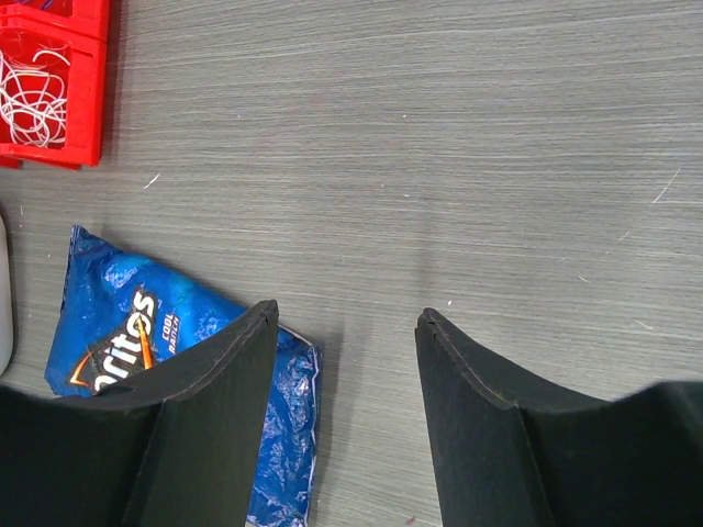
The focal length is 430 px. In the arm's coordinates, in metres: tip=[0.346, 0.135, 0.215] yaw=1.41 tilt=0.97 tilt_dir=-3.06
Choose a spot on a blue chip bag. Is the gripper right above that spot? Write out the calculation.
Blue chip bag: pixel (133, 313)
Spot straight below the gripper: (433, 299)
Error right in the picture ≈ -0.273 m
Error up in the picture ≈ -0.018 m
Picture right, in the arm's axes = (cos(yaw), sin(yaw)) = (cos(1.41), sin(1.41)) = (0.160, 0.987)
Picture up, in the arm's axes = (-sin(yaw), cos(yaw)) = (-0.987, 0.160)
Move = error right × picture right + error up × picture up = -0.273 × (0.160, 0.987) + (-0.018) × (-0.987, 0.160) = (-0.026, -0.272) m
Target = tip + move = (0.346, 0.135) + (-0.026, -0.272) = (0.320, -0.137) m
Length of the move = √((-0.026)² + (-0.272)²) = 0.273 m
Lined up (within 0.02 m)? 0.273 ≥ 0.02, so no
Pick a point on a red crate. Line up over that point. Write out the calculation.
Red crate: pixel (25, 37)
Spot straight below the gripper: (433, 299)
Error right in the picture ≈ -0.361 m
Error up in the picture ≈ 0.236 m
Picture right, in the arm's axes = (cos(yaw), sin(yaw)) = (cos(1.41), sin(1.41)) = (0.160, 0.987)
Picture up, in the arm's axes = (-sin(yaw), cos(yaw)) = (-0.987, 0.160)
Move = error right × picture right + error up × picture up = -0.361 × (0.160, 0.987) + 0.236 × (-0.987, 0.160) = (-0.291, -0.319) m
Target = tip + move = (0.346, 0.135) + (-0.291, -0.319) = (0.055, -0.184) m
Length of the move = √((-0.291)² + (-0.319)²) = 0.432 m
Lined up already (within 0.02 m)? 0.432 ≥ 0.02, so no
